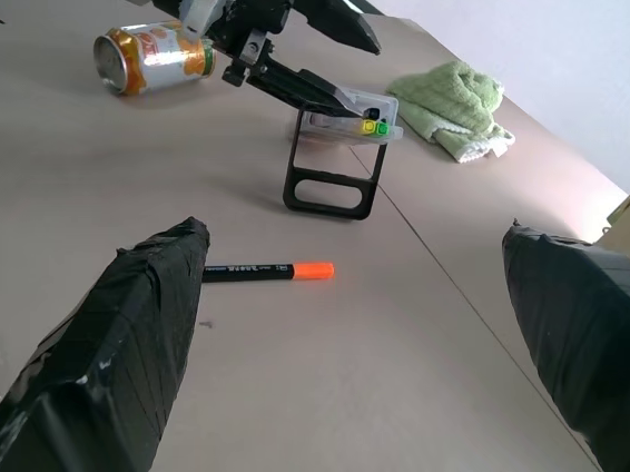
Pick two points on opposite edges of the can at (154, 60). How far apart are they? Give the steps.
Physical size ≈ 5.5 cm
Endpoints: (148, 25), (160, 87)
Apparent size = √((160 − 148)² + (87 − 25)²) = 63 px
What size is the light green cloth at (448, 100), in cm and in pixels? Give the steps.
Physical size ≈ 11.4 cm
Endpoints: (438, 67), (468, 160)
Apparent size = √((468 − 438)² + (160 − 67)²) = 98 px
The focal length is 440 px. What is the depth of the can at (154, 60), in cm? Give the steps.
Distance = focal length × physical size / apparent size = 440 × 5.5 / 63 = 38.4 cm
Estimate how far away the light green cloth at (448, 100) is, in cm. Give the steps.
Distance = focal length × physical size / apparent size = 440 × 11.4 / 98 = 51.2 cm
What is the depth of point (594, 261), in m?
0.071
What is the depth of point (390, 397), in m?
0.255
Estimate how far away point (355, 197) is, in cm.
38.8
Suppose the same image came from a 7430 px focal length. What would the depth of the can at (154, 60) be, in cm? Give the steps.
Distance = focal length × physical size / apparent size = 7430 × 5.5 / 63 = 648.7 cm
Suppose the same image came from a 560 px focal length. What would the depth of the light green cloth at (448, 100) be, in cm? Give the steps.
Distance = focal length × physical size / apparent size = 560 × 11.4 / 98 = 65.1 cm
